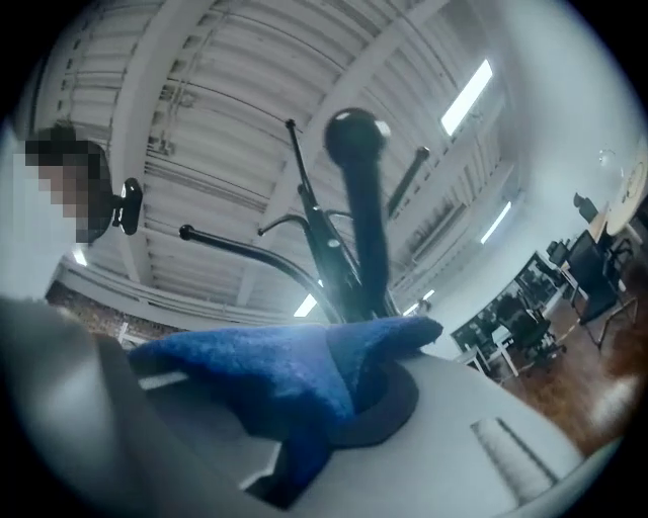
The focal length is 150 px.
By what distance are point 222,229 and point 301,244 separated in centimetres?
104.7

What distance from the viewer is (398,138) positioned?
4.715 feet

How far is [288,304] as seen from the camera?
2.974 metres

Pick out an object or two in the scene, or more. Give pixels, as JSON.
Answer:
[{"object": "cloth", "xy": [273, 364]}]

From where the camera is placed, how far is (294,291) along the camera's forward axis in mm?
2770

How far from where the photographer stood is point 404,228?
2127mm

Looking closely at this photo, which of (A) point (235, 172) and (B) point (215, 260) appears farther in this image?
(B) point (215, 260)

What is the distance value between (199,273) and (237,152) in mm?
1823

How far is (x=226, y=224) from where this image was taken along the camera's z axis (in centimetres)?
161.2

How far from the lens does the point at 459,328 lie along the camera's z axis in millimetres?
3328

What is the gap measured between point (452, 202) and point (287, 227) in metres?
2.975

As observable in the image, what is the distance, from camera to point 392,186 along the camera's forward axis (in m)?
1.863

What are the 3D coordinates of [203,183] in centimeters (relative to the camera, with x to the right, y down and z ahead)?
(-129.0, -75.1, 124.1)

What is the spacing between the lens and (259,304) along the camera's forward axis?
8.952 feet

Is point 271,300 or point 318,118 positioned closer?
point 318,118

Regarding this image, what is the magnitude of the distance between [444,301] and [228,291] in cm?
546.1

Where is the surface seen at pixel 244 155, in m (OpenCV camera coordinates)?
(-0.802, -0.977, 1.219)

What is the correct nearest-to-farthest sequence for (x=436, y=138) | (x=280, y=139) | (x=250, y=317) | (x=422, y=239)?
(x=280, y=139)
(x=436, y=138)
(x=250, y=317)
(x=422, y=239)
